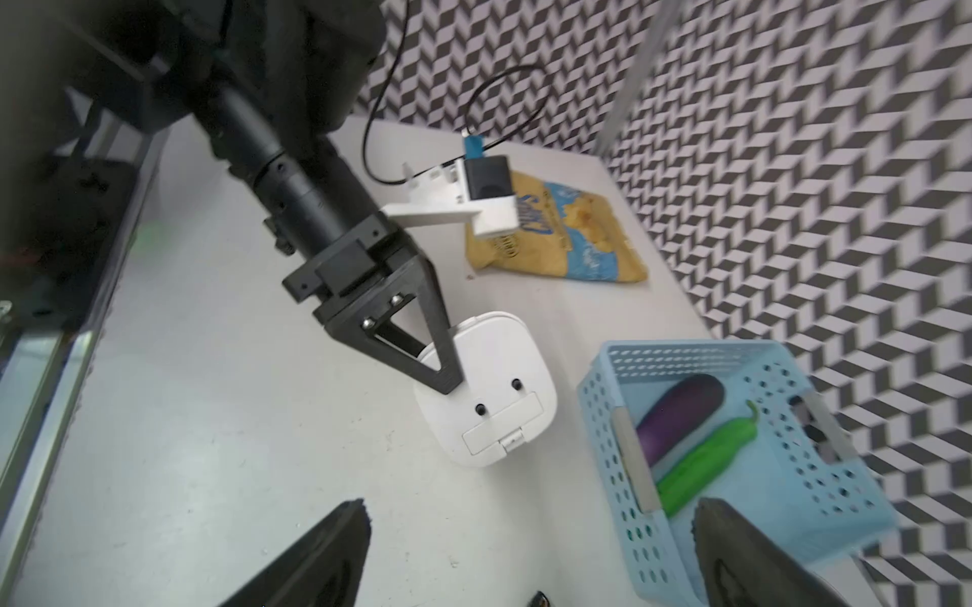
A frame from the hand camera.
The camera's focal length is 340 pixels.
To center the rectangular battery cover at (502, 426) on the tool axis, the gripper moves 1 centimeter to the left and 5 centimeters down.
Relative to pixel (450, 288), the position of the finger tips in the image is lower.
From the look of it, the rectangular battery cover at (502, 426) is 20 centimeters from the camera.
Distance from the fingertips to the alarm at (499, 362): 11 centimeters.
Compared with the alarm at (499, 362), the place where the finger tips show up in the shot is lower.
